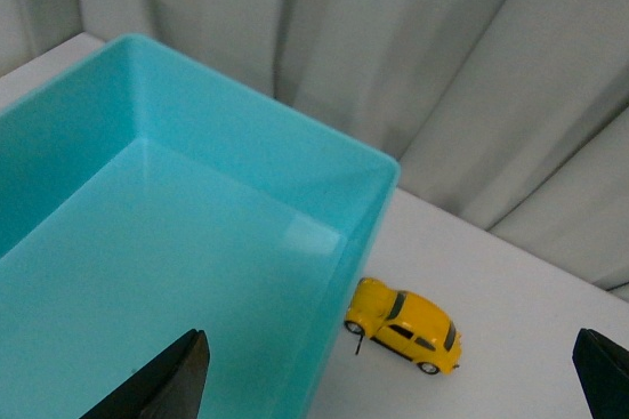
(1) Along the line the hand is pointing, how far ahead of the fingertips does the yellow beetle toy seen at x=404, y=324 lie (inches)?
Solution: 8 in
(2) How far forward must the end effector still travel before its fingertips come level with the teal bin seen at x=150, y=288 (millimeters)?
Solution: 201 mm
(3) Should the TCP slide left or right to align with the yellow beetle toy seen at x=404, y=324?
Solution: right
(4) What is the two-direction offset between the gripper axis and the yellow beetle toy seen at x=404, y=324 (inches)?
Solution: right 2 in; down 7 in
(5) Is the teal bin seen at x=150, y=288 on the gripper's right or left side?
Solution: left
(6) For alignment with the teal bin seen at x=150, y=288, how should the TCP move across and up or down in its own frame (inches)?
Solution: left 6 in; down 5 in
